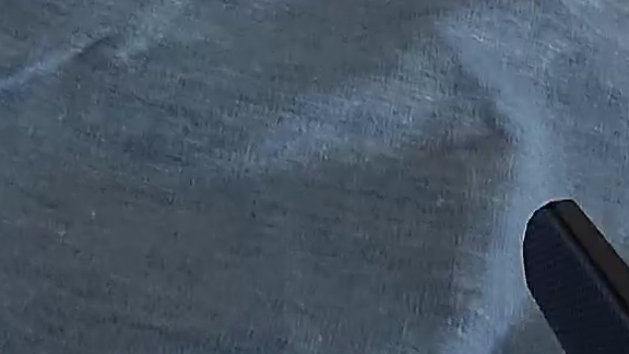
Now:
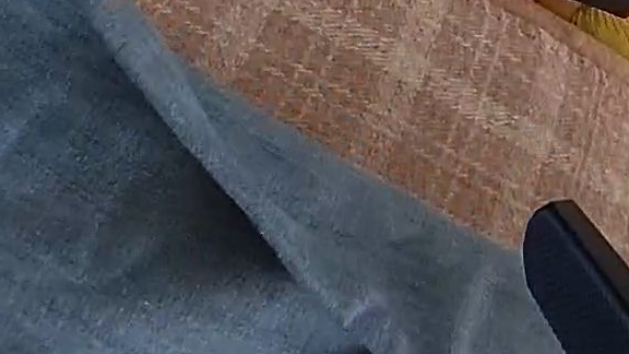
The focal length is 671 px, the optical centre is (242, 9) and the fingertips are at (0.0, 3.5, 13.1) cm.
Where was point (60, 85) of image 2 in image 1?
out of view
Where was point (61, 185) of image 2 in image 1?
[223, 29]
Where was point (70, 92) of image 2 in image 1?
out of view
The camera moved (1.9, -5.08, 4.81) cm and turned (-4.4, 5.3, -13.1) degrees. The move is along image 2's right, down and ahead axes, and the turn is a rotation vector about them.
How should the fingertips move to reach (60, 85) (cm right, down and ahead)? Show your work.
In image 1: out of view, so can't triangulate
Depth by eye ≈ 15.4 cm
Right of the camera = (x − centre x) × depth / focal length = (60 − 242) × 15.4 / 671 = -4.2 cm
Down from the camera = (y − centre y) × depth / focal length = (85 − 9) × 15.4 / 671 = 1.7 cm
From the fingertips = (right, down, depth) − fingertips = (-4.2, 1.7, 15.4) − (0.0, 3.5, 13.1) = (-4.2, -1.8, 2.3) cm
If I closed now, would that point be between the fingertips? no
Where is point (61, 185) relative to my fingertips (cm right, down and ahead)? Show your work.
In image 1: (223, 29)
Lens distortion: large, but it mostly cancels out here
With the camera's turn undone = (223, 29) rotated by (4.4, -5.3, 13.1) degrees = (163, -34)
Disparity in y = -34 − 185 = -219 px
Pixels from centre = -34 − 9 = -43 px
Depth = (focal length × move down − pixels from centre × move ahead) / disparity = (671 × (-5.08) − (-43) × 4.81) / (-219) = (-3408.68 − (-206.83)) / (-219) = -3201.85 / (-219) = 14.6 cm
Right of the camera ≈ -4.1 cm
Down from the camera ≈ 4.0 cm
From the fingertips = (right, down, depth) − fingertips = (-4.1, 4.0, 14.6) − (0.0, 3.5, 13.1) = (-4.1, 0.5, 1.5) cm
If I closed now, would that point be between the fingertips? maybe
